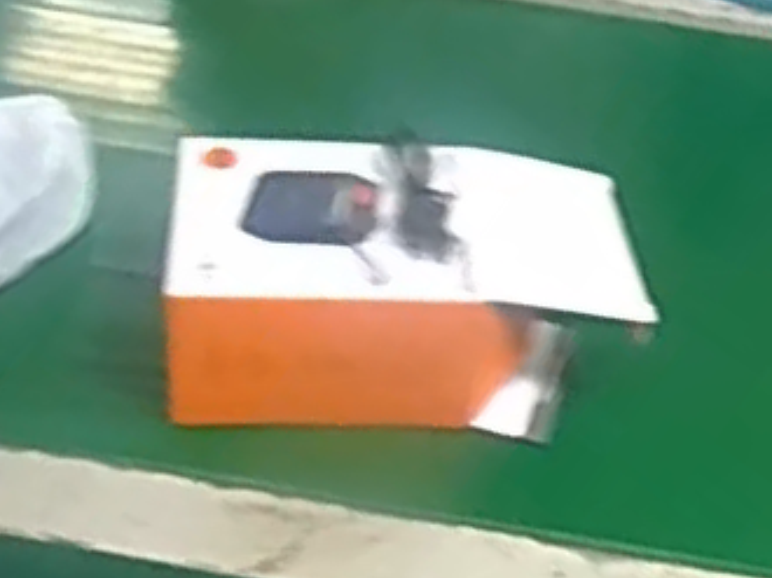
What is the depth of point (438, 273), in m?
0.524
